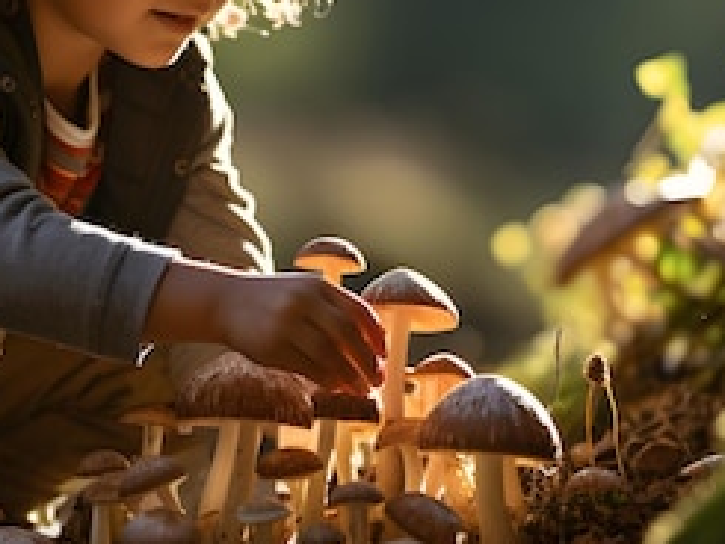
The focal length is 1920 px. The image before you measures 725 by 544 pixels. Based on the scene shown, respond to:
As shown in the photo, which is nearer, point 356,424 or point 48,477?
point 356,424

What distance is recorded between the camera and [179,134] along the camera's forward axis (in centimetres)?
493

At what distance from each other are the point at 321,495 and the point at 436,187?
2334 cm

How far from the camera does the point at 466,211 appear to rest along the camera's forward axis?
89.5ft

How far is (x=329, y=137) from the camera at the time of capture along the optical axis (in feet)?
90.9

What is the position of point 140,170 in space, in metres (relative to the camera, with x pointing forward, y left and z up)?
(4.87, 0.57, 0.26)

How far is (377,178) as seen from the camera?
24986 millimetres

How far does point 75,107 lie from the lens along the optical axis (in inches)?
189

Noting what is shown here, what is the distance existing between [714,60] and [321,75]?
797 cm

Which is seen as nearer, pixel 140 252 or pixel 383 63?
pixel 140 252

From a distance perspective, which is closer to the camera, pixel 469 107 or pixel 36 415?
pixel 36 415

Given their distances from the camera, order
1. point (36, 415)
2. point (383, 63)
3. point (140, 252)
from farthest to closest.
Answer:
1. point (383, 63)
2. point (36, 415)
3. point (140, 252)

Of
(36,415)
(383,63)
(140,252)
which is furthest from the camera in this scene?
(383,63)

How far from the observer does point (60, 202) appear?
475 cm

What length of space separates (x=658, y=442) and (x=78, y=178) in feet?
5.12

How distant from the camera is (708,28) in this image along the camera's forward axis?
38560mm

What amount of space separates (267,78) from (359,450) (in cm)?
3002

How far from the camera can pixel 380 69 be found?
36.2 m

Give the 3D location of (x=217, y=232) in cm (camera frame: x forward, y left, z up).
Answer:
(496, 38, 10)

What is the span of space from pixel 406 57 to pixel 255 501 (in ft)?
109

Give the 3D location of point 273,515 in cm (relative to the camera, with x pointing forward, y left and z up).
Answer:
(358, 16, -45)

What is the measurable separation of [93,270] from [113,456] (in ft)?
1.41

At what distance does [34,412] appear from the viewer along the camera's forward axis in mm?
4833
